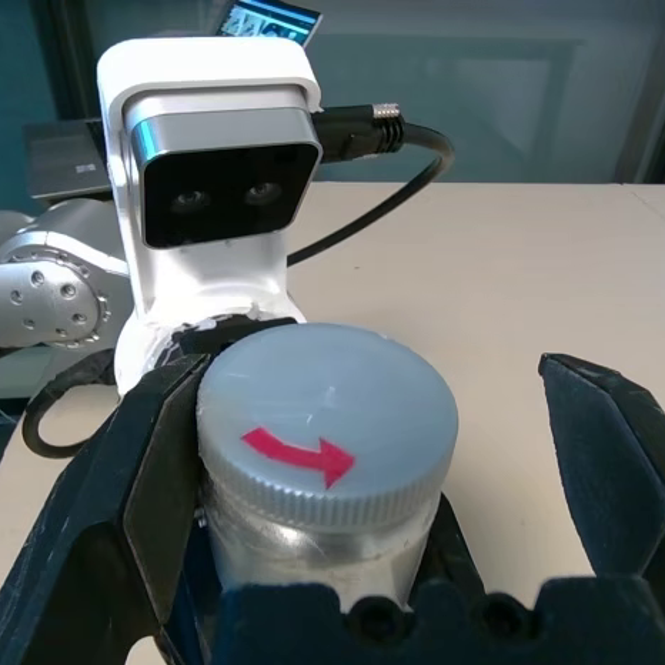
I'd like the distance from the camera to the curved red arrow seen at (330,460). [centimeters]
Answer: About 9.5 centimeters
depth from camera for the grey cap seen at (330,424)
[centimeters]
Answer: About 10.1 centimeters
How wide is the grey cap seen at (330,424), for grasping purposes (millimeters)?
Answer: About 48 millimeters
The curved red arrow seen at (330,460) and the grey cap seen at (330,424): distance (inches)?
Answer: About 0.3 inches
